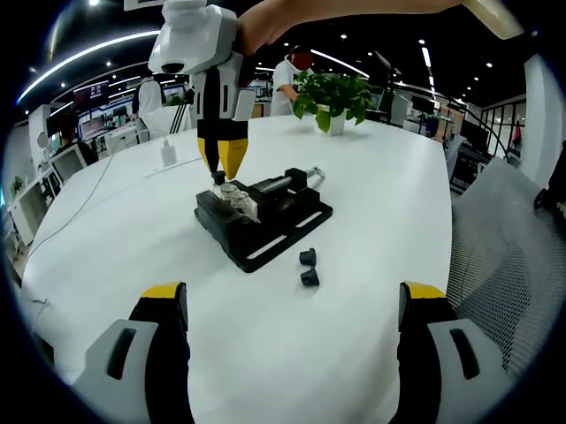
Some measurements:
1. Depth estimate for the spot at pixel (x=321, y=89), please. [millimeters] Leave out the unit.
631
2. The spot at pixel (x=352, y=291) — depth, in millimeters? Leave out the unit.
155
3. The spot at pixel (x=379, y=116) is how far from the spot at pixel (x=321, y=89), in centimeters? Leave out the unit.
151.5
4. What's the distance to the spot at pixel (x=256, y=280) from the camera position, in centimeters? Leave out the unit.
16.4
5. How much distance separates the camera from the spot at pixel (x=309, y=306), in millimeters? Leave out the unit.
143
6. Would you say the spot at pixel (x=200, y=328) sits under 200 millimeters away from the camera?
yes
